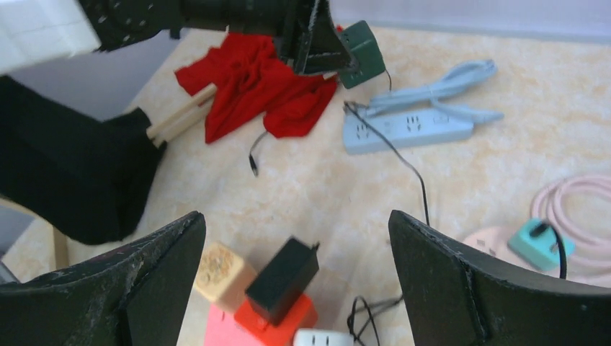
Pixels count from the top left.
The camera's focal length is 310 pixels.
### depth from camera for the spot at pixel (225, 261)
Approximately 34.6cm.

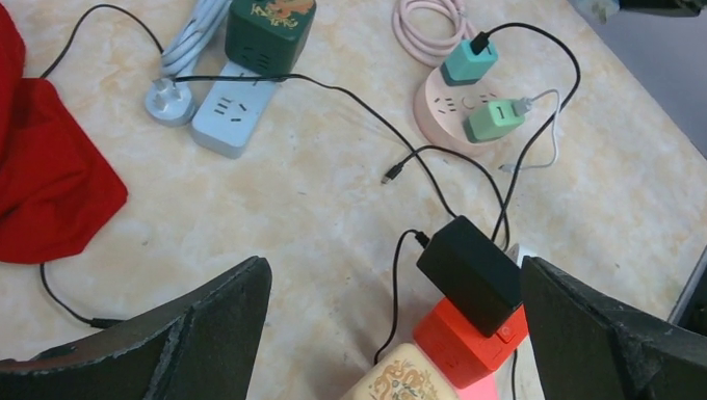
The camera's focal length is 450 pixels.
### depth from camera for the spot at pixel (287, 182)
Approximately 40.4cm.

